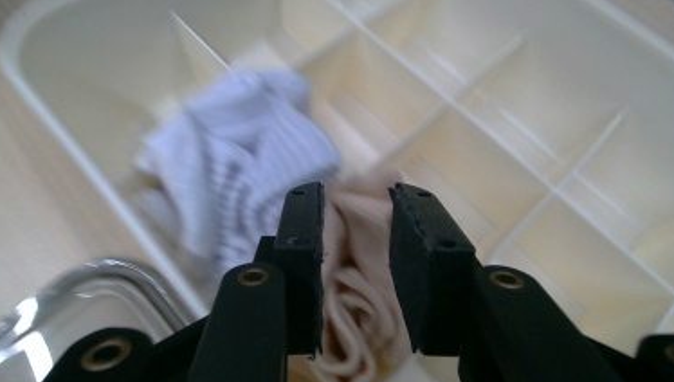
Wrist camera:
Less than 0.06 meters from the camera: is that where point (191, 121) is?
no
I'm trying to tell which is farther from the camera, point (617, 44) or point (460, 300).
point (617, 44)
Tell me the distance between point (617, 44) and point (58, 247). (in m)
approximately 0.267 meters
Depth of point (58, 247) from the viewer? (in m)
approximately 0.176 meters
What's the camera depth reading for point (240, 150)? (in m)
approximately 0.129 meters
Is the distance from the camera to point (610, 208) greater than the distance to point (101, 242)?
yes
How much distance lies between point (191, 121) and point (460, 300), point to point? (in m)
approximately 0.099 meters
